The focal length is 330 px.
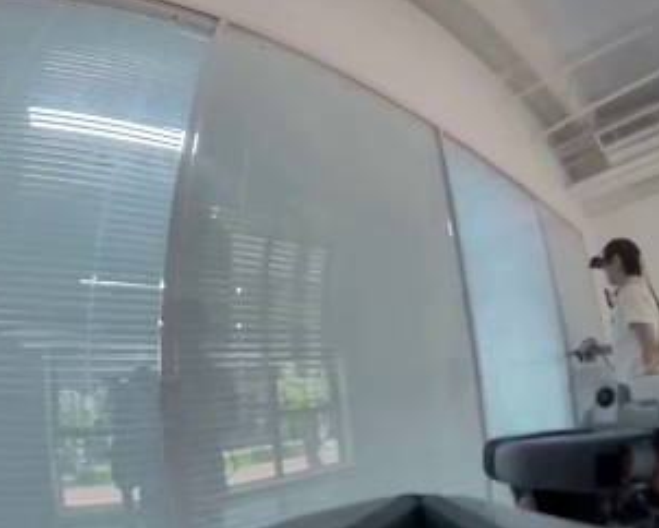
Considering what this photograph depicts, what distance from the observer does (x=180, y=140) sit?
2.781 feet

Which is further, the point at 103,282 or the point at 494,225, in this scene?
the point at 494,225

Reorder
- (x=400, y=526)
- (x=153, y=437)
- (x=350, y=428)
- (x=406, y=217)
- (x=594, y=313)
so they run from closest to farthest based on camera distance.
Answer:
1. (x=400, y=526)
2. (x=153, y=437)
3. (x=350, y=428)
4. (x=406, y=217)
5. (x=594, y=313)

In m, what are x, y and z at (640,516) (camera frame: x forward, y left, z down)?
(0.105, -0.184, 0.148)

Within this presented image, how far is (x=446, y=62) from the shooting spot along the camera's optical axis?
1851mm

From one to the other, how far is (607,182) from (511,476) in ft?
10.668

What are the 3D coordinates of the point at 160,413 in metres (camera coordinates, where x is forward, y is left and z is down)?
(0.612, 0.356, 0.286)

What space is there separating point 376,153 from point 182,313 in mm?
858

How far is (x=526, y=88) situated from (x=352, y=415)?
2.843m

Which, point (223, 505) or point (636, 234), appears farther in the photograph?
point (636, 234)

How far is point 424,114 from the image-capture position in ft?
4.851

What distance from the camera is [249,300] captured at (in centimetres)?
79.6

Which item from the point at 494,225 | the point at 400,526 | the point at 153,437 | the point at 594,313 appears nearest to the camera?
the point at 400,526

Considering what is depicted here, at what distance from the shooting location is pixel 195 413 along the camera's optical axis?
0.644m

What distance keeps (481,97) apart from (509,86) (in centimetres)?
70.3

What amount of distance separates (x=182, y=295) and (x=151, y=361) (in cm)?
15.4

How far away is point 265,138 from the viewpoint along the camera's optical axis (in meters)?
0.984

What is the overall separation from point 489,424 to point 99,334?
1244 mm

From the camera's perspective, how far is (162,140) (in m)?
0.826

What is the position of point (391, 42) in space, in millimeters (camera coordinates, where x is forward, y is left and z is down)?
(1572, -267, -1142)

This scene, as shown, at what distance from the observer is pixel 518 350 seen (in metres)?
1.288

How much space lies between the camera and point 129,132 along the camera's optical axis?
31.13 inches
